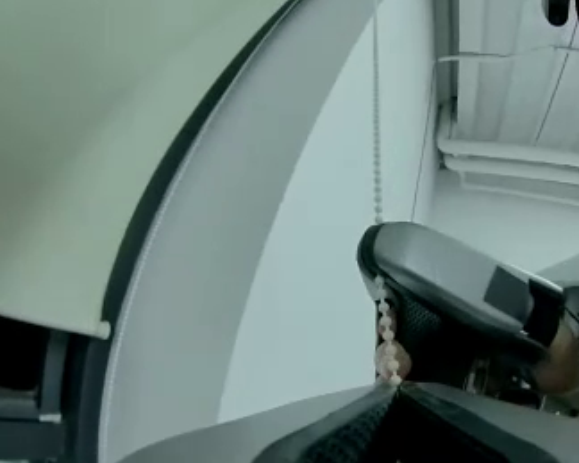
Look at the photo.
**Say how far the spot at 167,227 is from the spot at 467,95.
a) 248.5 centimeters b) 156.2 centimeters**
b

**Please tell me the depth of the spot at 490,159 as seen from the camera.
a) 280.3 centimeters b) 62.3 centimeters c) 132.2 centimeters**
c

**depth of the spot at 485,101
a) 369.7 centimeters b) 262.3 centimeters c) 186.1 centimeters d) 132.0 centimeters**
d

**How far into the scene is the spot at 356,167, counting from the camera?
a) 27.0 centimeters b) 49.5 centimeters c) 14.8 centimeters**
b

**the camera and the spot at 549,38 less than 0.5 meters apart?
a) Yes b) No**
b

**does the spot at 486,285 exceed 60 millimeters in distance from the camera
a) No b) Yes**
b

